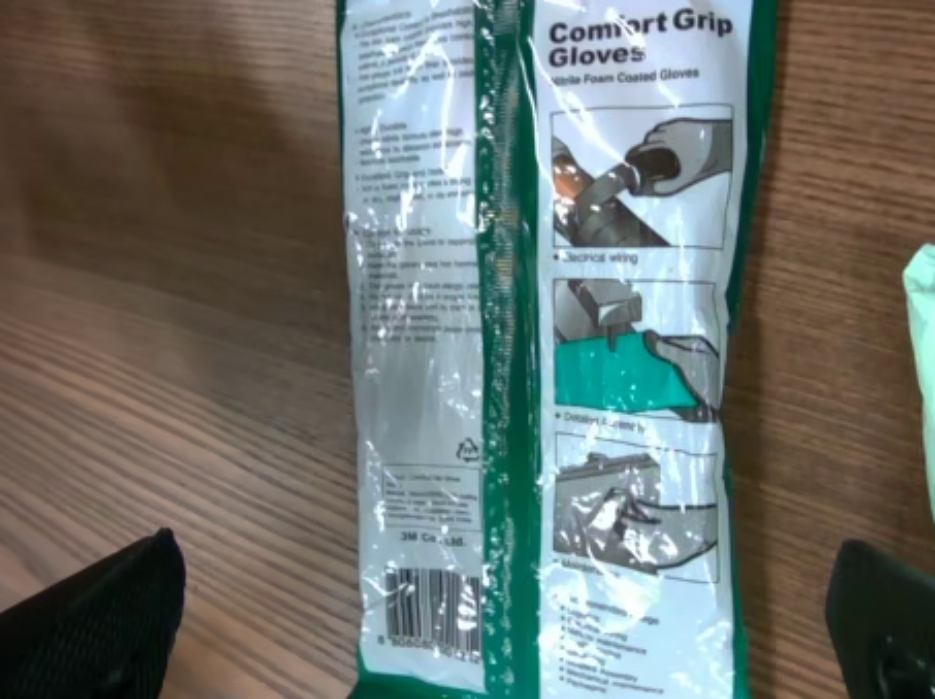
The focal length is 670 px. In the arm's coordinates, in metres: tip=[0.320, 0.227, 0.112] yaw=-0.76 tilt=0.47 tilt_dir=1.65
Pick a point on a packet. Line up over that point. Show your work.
Packet: pixel (556, 89)
Spot straight below the gripper: (635, 407)
Error right in the picture: about -0.026 m
Error up in the picture: about 0.091 m
Picture right, in the arm's axes = (cos(yaw), sin(yaw)) = (cos(-0.76), sin(-0.76)) = (0.725, -0.689)
Picture up, in the arm's axes = (-sin(yaw), cos(yaw)) = (0.689, 0.725)
Move = error right * picture right + error up * picture up = -0.026 * (0.725, -0.689) + 0.091 * (0.689, 0.725) = (0.044, 0.084) m
New position = tip + move = (0.320, 0.227) + (0.044, 0.084) = (0.364, 0.311) m
Distance to move = sqrt(0.044^2 + 0.084^2) = 0.095 m
Lined up before moving (within 0.02 m)? 0.095 >= 0.02, so no
